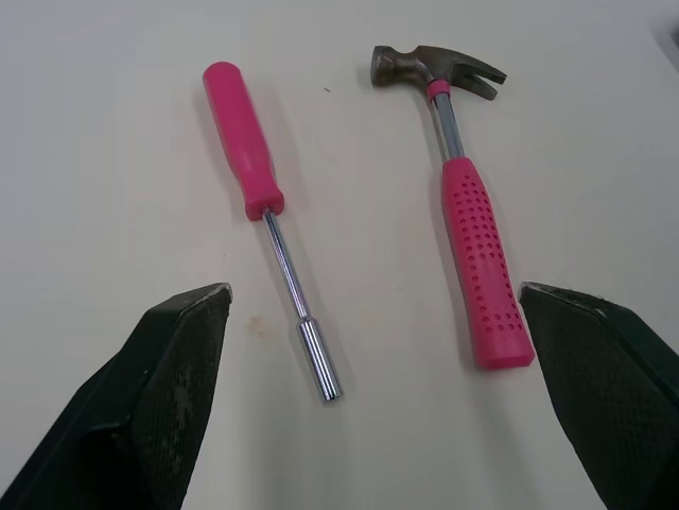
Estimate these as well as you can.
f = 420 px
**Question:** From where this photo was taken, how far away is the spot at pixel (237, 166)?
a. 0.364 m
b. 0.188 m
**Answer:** b. 0.188 m

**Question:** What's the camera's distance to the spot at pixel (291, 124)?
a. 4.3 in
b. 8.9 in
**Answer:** b. 8.9 in

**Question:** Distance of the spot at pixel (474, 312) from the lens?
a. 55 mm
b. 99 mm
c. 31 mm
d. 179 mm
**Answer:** d. 179 mm

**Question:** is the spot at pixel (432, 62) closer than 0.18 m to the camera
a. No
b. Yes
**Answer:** a. No

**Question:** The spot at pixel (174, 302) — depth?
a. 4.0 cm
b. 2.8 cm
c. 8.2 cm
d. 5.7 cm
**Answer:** c. 8.2 cm

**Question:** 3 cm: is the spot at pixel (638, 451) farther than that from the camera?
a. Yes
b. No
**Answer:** a. Yes

